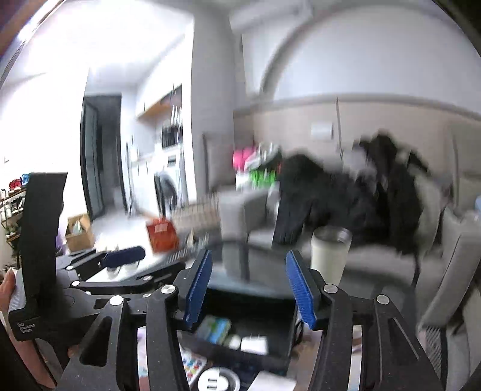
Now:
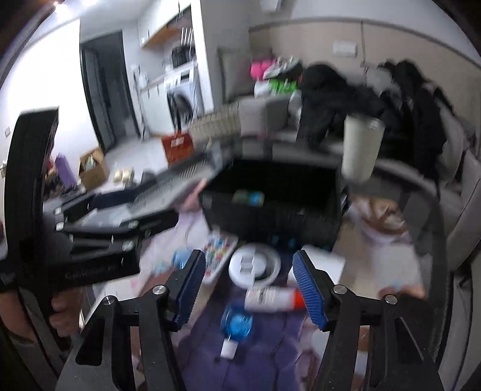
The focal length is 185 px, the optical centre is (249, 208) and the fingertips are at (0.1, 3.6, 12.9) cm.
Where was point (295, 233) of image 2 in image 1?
[253, 363]
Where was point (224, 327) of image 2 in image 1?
out of view
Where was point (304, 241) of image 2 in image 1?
[261, 368]
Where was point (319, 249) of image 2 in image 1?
[274, 374]
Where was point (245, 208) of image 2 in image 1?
[209, 345]
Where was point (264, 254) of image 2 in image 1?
[226, 377]
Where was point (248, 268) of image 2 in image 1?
[213, 386]
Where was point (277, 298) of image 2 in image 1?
out of view
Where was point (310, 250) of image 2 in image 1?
[266, 375]
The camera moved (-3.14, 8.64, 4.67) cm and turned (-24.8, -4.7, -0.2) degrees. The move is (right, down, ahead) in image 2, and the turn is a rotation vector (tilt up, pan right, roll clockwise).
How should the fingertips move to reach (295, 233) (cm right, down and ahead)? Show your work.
Same point in image 1: (253, 363)
Lens distortion: too large to triangulate
Depth ≈ 21.1 cm
Right of the camera ≈ 5.5 cm
Down from the camera ≈ 2.9 cm
Offset = (right, down, depth) − fingertips = (5.5, 2.9, 21.1) − (0.1, 3.6, 12.9) = (5.4, -0.7, 8.2) cm
If I closed now, would that point be between the fingertips? no
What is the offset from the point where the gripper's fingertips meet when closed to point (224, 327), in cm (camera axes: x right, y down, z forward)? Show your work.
Same point in image 1: out of view, so can't triangulate
Depth ≈ 15.6 cm
Right of the camera ≈ -2.5 cm
Down from the camera ≈ 11.9 cm
Offset = (right, down, depth) − fingertips = (-2.5, 11.9, 15.6) − (0.1, 3.6, 12.9) = (-2.6, 8.3, 2.7) cm
If I closed now, would that point be between the fingertips? no
